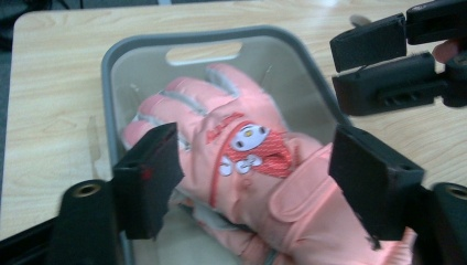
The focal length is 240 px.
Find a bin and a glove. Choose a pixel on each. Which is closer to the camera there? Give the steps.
Bin: at (111, 72), depth ≈ 20.5 cm
Glove: at (248, 147), depth ≈ 15.2 cm
Comparison: 15.2 < 20.5
Answer: glove
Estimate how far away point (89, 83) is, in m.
0.291
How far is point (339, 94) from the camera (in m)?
0.123
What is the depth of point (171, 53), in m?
0.245
